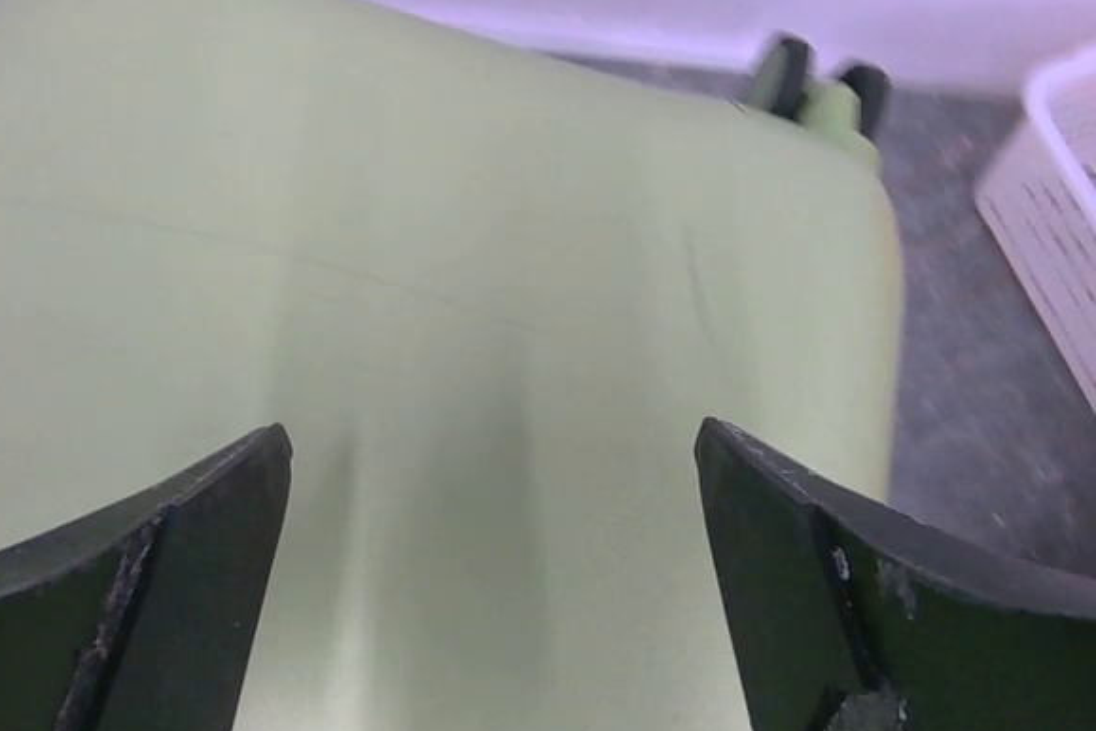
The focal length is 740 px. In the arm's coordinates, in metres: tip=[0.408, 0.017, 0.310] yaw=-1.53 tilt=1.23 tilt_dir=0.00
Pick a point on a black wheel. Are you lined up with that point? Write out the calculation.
Black wheel: at (778, 80)
Where the gripper would land if it went straight down: (469, 495)
Gap right in the picture ~ 0.127 m
Gap up in the picture ~ 0.174 m
Picture right, in the arm's axes = (cos(yaw), sin(yaw)) = (cos(-1.53), sin(-1.53)) = (0.041, -0.999)
Picture up, in the arm's axes = (-sin(yaw), cos(yaw)) = (0.999, 0.041)
Move = gap right * picture right + gap up * picture up = 0.127 * (0.041, -0.999) + 0.174 * (0.999, 0.041) = (0.179, -0.120) m
Target = tip + move = (0.408, 0.017) + (0.179, -0.120) = (0.587, -0.103) m
Distance to move = sqrt(0.179**2 + (-0.120)**2) = 0.216 m
Lined up (within 0.02 m)? 0.216 >= 0.02, so no
